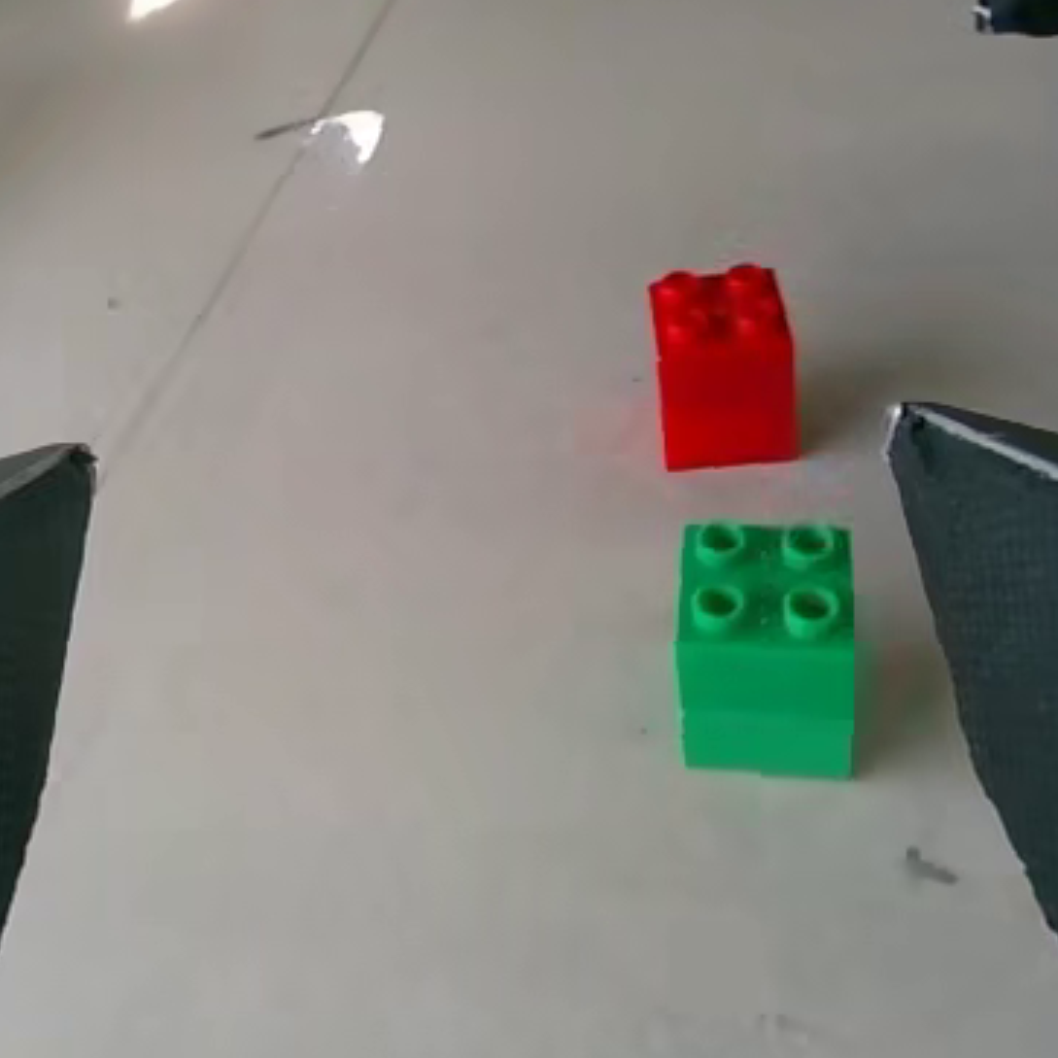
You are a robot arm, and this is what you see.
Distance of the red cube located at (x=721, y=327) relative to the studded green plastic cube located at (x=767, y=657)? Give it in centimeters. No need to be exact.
About 10 cm
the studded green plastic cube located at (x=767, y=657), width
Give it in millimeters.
About 31 mm
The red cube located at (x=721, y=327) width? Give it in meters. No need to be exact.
About 0.03 m
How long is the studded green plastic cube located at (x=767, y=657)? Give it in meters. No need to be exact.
About 0.05 m
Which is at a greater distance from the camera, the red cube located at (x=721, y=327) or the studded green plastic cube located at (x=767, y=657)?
The red cube
